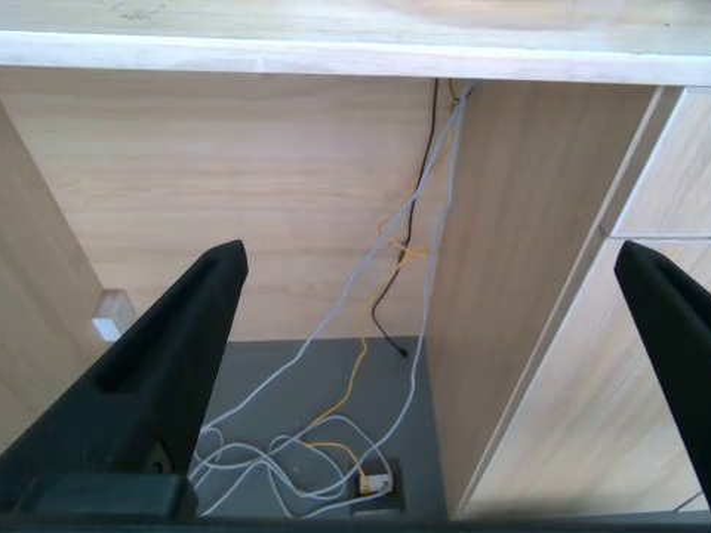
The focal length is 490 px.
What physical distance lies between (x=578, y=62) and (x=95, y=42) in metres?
0.283

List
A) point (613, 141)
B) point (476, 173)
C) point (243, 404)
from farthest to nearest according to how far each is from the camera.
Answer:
1. point (243, 404)
2. point (476, 173)
3. point (613, 141)

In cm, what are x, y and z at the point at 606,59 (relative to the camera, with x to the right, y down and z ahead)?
(15.7, -12.9, 29.3)

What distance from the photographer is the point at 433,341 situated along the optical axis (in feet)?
3.813

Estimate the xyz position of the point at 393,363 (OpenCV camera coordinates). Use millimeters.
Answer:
(101, 253, 1259)

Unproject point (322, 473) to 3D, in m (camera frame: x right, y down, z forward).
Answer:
(-0.072, 0.470, 1.109)

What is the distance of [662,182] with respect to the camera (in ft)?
1.215

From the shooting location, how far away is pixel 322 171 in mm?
952

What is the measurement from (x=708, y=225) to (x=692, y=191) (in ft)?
0.177

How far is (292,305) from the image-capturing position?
124.4 cm

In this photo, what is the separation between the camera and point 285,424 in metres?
1.176

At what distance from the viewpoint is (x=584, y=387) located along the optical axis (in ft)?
1.934

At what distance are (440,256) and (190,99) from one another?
1.866ft

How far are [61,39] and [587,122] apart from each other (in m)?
0.399

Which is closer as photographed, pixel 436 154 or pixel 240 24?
pixel 240 24

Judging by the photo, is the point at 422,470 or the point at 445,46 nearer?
the point at 445,46

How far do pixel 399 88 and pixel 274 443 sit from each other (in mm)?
825

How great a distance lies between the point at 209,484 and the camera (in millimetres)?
1111

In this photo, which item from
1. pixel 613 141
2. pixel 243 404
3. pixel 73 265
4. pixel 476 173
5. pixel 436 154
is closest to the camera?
pixel 613 141

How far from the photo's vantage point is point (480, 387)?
0.774 m

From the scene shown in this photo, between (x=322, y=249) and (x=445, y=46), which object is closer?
(x=445, y=46)

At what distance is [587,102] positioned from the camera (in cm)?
42.8

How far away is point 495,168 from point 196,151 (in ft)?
1.804
